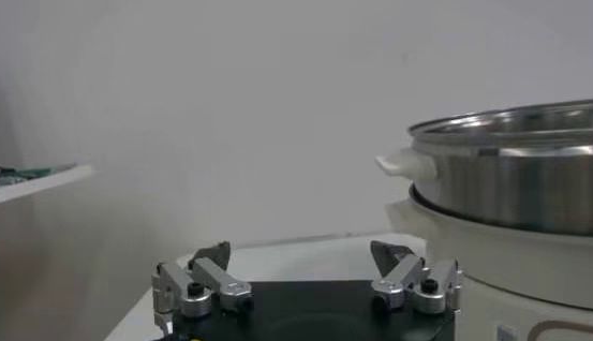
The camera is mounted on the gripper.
Estimate how far from the lens the spot at (x=135, y=228) is. In cm, please. Just the number.
73.6
Give the 3D distance separating the spot at (x=312, y=6) and the spot at (x=125, y=38). In cm, please. Just the number.
36.6
Give the pixel coordinates of the steamer.
(x=538, y=175)
